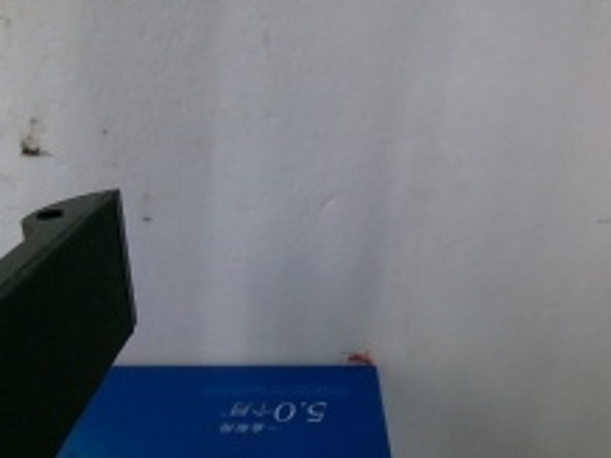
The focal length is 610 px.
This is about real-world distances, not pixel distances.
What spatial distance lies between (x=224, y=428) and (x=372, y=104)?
11.3cm

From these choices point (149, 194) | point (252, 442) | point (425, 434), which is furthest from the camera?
point (425, 434)

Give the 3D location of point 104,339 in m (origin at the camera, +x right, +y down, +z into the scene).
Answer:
(-0.030, 0.017, 0.095)

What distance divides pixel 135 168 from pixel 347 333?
0.094 metres

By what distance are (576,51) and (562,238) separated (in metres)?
0.065

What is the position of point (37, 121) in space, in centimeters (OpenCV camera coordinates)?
(-8.6, -3.5, 20.0)

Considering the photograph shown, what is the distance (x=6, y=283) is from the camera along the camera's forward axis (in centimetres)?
7.2

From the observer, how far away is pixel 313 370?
0.224m

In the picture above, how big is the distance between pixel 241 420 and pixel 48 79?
0.407 feet

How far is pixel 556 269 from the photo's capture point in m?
0.214

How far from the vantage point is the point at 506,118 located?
0.197m

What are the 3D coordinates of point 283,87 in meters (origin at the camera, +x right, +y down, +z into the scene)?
(-0.007, -0.046, 0.195)

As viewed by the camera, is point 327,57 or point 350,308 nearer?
point 327,57

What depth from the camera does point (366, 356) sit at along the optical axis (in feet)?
0.743

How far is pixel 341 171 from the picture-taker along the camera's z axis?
204 millimetres

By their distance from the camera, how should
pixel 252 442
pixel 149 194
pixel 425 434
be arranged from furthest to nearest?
pixel 425 434 > pixel 149 194 > pixel 252 442

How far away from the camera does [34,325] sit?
0.076 m

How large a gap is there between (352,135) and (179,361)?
0.344ft

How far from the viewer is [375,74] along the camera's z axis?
0.632ft

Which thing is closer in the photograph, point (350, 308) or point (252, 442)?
point (252, 442)

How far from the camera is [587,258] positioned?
0.698 feet

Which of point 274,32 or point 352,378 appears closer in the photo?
point 274,32

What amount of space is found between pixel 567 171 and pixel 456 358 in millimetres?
80
